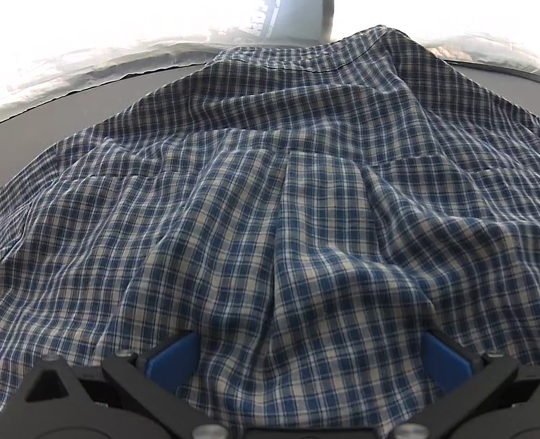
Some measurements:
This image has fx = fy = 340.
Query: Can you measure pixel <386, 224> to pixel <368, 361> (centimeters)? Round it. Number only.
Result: 8
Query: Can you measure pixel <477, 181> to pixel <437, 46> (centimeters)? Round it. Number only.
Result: 28
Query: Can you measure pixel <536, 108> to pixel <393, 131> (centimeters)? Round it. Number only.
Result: 26
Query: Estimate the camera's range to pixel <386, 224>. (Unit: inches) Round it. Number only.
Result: 7
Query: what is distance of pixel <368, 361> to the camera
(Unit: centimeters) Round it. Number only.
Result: 13
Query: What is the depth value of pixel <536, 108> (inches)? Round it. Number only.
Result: 12
